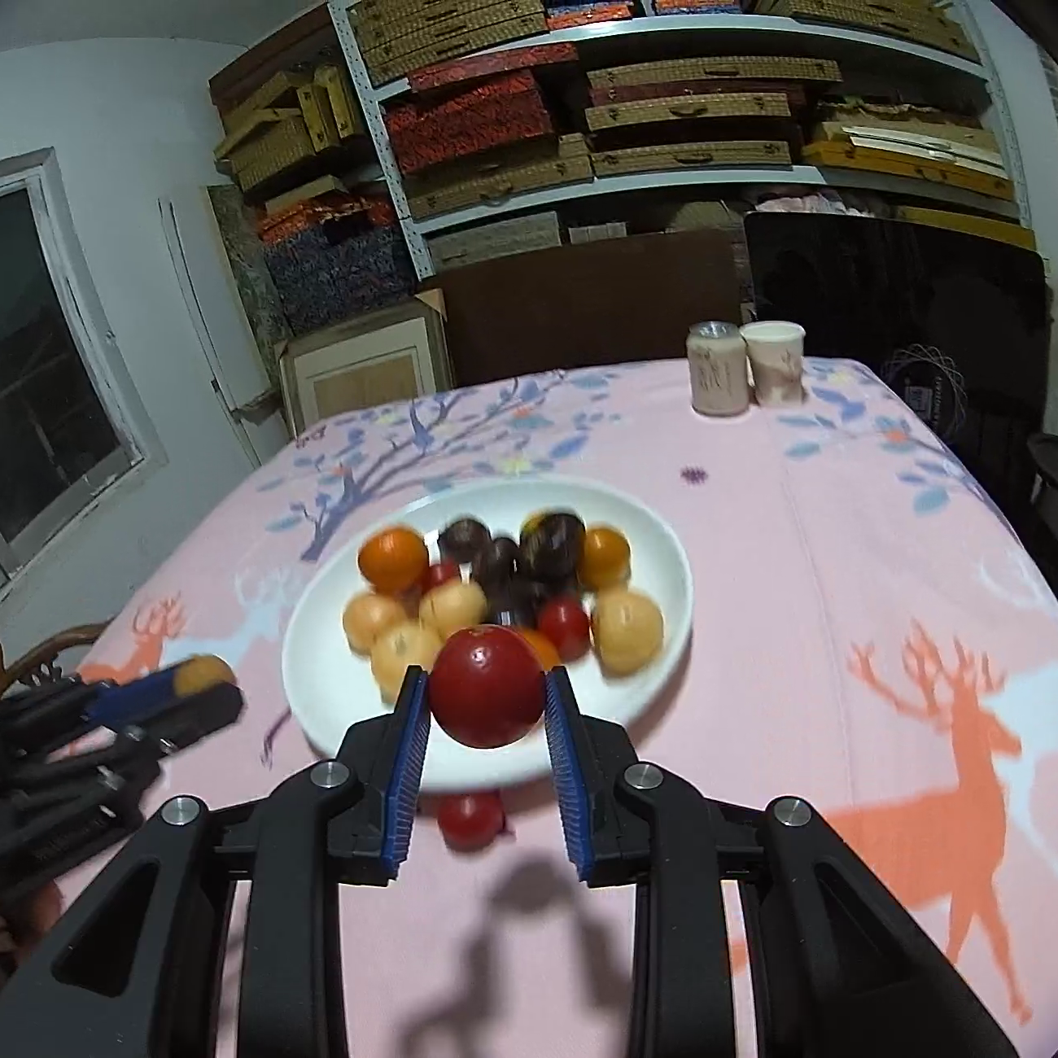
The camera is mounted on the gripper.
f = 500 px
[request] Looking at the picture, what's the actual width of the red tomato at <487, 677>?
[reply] The span of the red tomato at <487, 677> from edge to edge is 1.1 in.
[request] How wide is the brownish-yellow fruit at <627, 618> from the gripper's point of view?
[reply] The brownish-yellow fruit at <627, 618> measures 1.4 in across.
